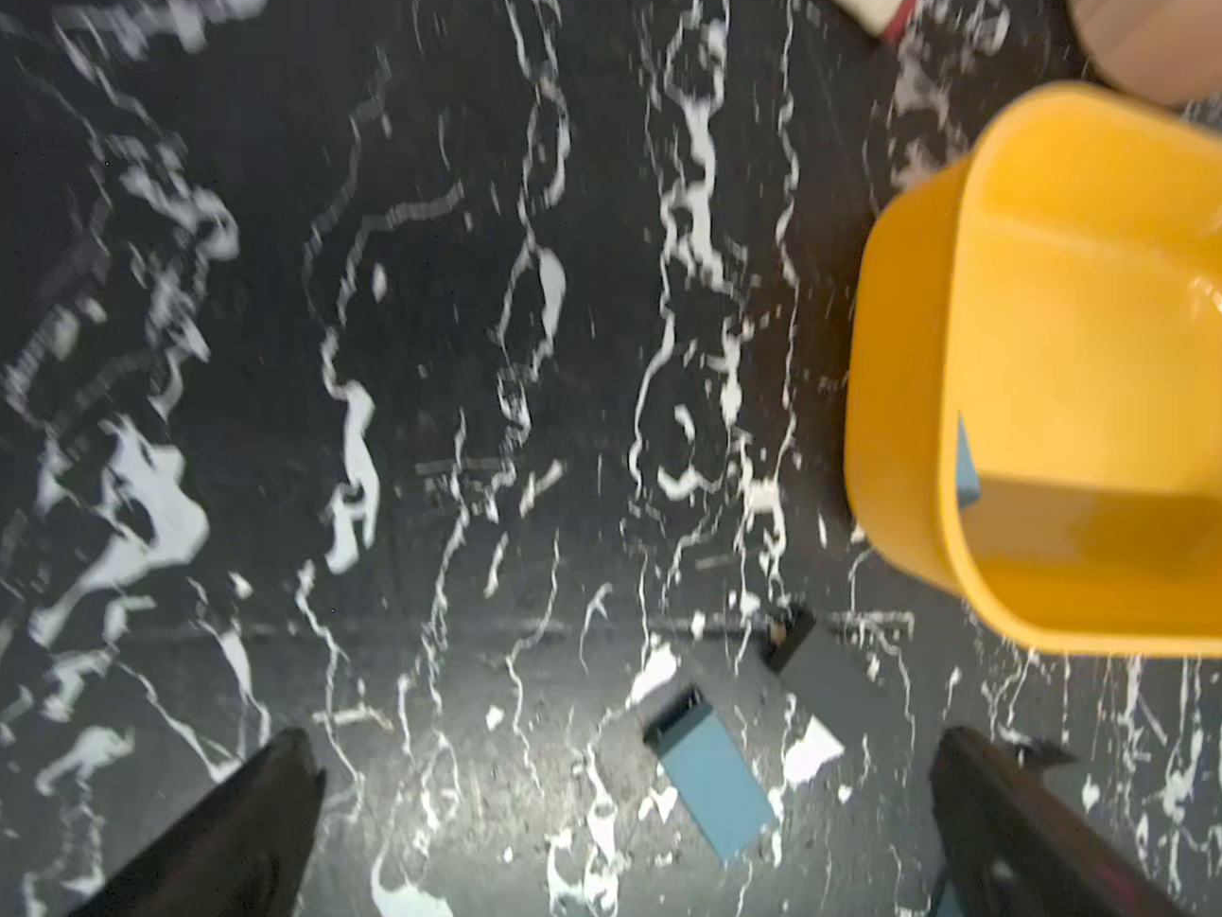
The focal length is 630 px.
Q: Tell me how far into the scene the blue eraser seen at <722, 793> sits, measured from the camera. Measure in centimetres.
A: 21.7 centimetres
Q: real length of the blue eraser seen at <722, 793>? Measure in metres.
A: 0.050 metres
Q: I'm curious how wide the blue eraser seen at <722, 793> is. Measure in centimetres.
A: 2.5 centimetres
